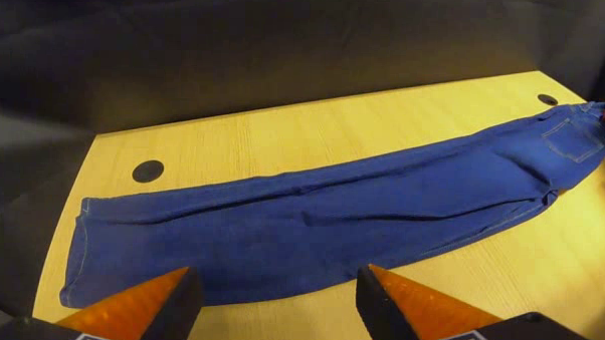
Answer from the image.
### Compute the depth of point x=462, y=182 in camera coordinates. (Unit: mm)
around 415 mm

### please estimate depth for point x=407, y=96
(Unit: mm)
around 552 mm

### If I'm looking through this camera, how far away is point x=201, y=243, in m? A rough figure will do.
around 0.36 m

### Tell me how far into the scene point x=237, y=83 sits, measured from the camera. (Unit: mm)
around 448 mm

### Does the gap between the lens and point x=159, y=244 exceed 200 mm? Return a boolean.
true

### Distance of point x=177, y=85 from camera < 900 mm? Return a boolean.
true

